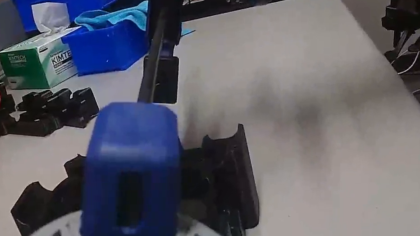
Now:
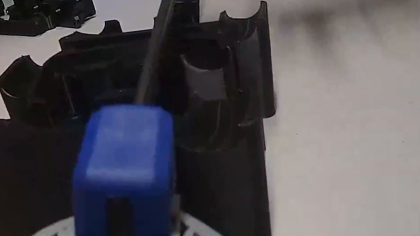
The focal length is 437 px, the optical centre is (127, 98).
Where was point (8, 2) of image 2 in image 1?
[18, 97]
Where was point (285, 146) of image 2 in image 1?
out of view
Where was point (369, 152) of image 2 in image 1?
out of view
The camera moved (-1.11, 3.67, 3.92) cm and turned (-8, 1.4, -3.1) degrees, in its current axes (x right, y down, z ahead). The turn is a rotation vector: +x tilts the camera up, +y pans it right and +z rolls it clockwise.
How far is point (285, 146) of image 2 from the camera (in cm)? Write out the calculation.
Same point in image 1: out of view, so can't triangulate
Depth by eye ≈ 22.2 cm
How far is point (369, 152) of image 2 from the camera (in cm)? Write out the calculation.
Same point in image 1: out of view, so can't triangulate
Depth by eye ≈ 20.3 cm
